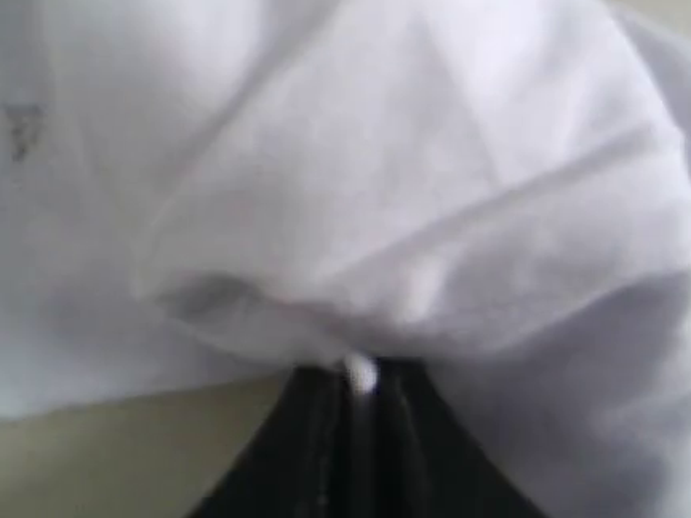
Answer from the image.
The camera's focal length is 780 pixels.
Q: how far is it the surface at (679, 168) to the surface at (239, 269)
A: 84 millimetres.
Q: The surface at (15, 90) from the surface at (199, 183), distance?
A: 34 millimetres.
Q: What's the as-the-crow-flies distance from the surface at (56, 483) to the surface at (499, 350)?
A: 73 millimetres.
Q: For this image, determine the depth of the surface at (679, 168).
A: 147 millimetres.
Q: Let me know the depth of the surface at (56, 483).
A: 121 millimetres.
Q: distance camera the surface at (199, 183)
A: 132 millimetres.
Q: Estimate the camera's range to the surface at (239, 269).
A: 131 millimetres.
